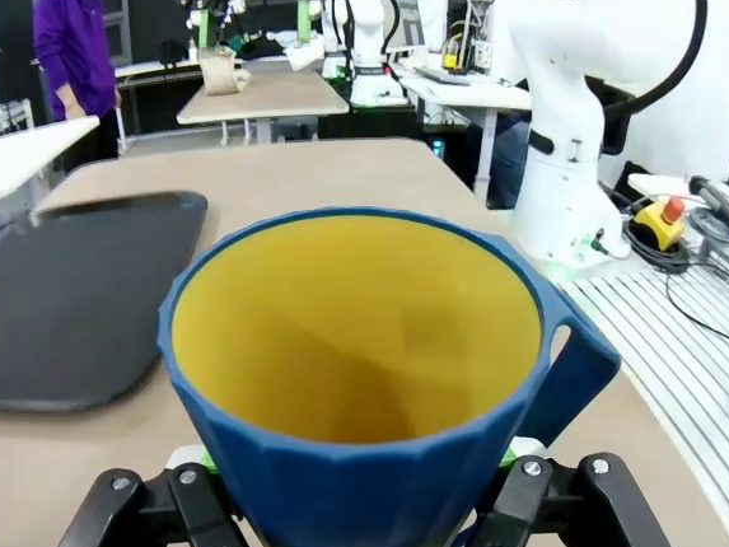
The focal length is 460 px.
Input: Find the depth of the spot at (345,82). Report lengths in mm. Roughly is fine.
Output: Roughly 2037mm
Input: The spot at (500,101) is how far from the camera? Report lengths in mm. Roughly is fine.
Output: Roughly 1730mm
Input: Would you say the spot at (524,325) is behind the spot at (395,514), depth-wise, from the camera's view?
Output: Yes
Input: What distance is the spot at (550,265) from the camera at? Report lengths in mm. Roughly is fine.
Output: Roughly 656mm
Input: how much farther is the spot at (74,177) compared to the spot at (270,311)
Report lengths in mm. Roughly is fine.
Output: Roughly 513mm
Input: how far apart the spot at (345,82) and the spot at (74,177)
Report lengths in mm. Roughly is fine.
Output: Roughly 1633mm
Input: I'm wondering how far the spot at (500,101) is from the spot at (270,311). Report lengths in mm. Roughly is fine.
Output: Roughly 1853mm
